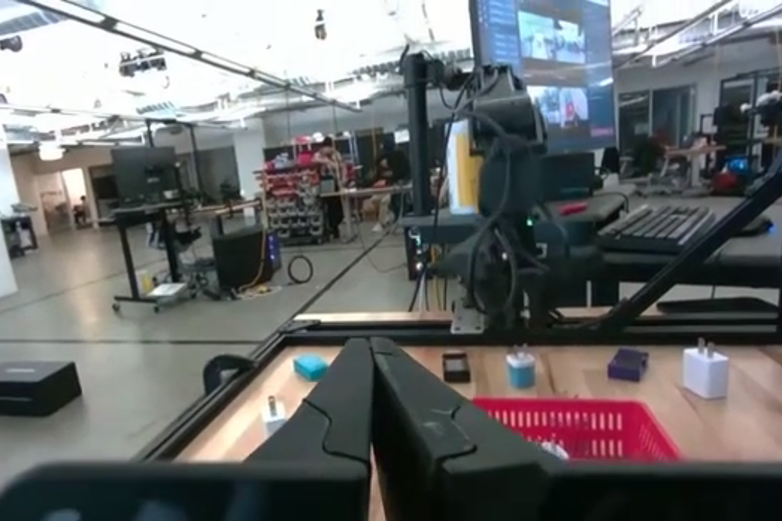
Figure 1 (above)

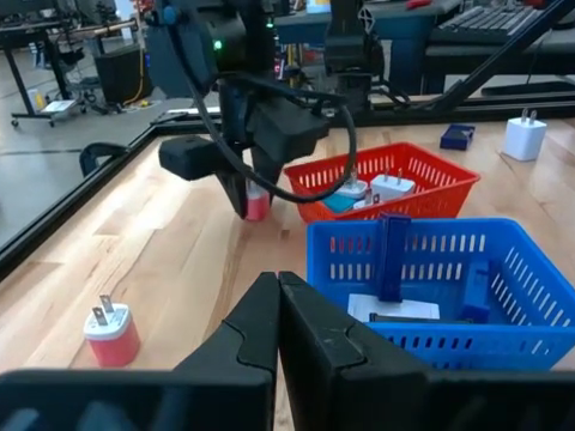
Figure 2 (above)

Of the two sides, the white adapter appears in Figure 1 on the right.
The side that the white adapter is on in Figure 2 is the right.
